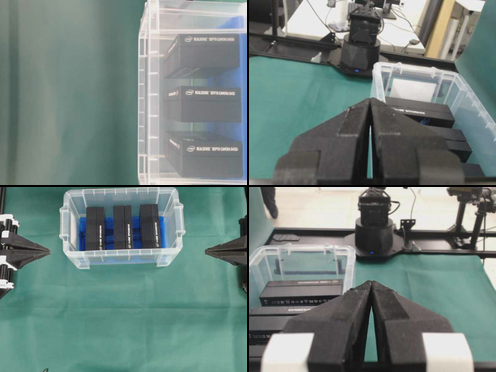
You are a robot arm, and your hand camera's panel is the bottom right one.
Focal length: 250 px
the case at 350,264 z-depth: 410 millimeters
closest to lens, the spot at 335,343 or the spot at 410,312: The spot at 335,343
the spot at 428,228/the spot at 455,319 farther from lens: The spot at 428,228
